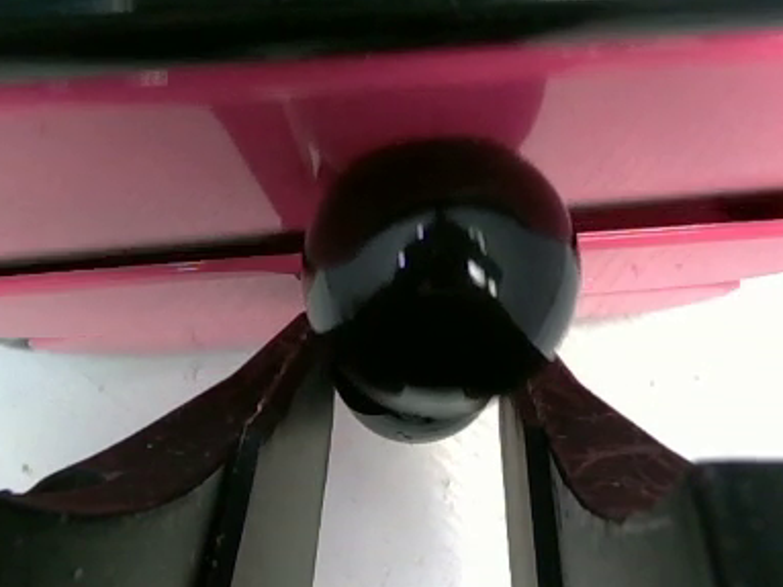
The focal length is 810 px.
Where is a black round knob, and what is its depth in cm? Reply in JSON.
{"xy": [442, 268], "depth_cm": 7.9}
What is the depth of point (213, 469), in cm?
7.9
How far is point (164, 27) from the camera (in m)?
0.060
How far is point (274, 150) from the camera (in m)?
0.081
